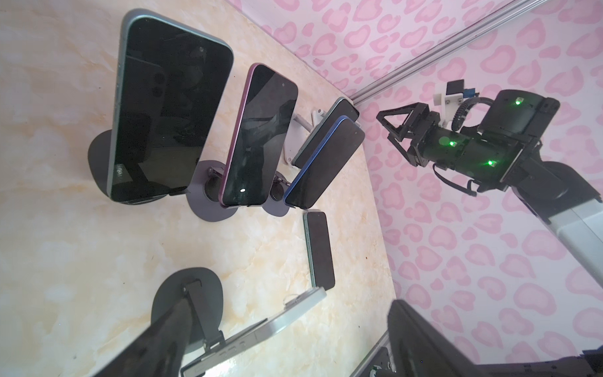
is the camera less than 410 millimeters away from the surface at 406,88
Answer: No
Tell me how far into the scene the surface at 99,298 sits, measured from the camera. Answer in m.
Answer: 0.192 meters
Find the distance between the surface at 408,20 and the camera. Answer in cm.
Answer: 60.5 centimeters
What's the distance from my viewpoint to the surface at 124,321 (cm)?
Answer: 20.2 centimeters
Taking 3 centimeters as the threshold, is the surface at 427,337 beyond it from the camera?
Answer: Yes
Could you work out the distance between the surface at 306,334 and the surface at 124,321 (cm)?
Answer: 27.6 centimeters
